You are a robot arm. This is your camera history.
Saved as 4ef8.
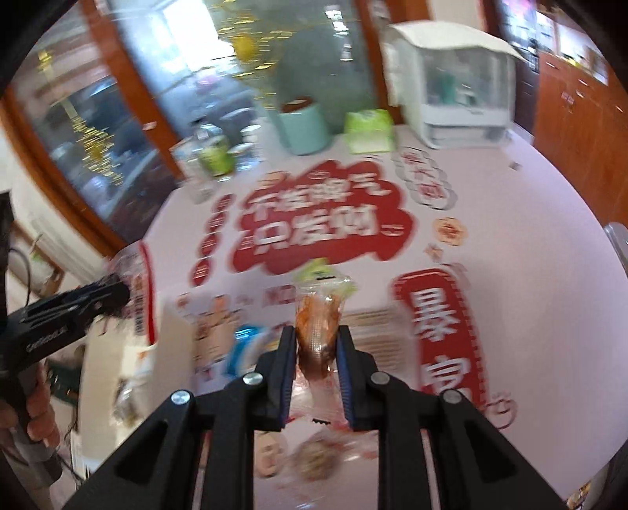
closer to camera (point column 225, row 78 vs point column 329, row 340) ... point column 329, row 340
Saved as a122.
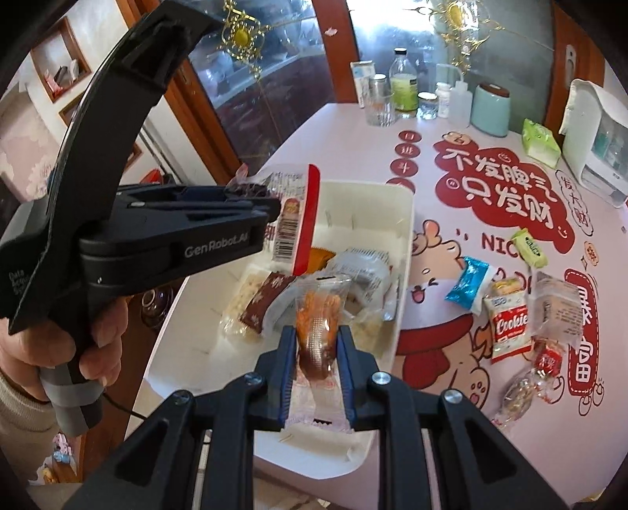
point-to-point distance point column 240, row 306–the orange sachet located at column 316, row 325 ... 19.5cm
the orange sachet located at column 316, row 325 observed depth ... 11.5cm
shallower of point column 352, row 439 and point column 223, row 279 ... point column 352, row 439
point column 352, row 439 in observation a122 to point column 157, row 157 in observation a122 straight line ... 142.3cm
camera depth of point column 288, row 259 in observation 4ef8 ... 36.3cm
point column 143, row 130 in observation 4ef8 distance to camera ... 49.1cm
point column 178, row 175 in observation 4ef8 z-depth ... 64.6cm
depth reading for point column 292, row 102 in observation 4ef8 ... 46.1cm
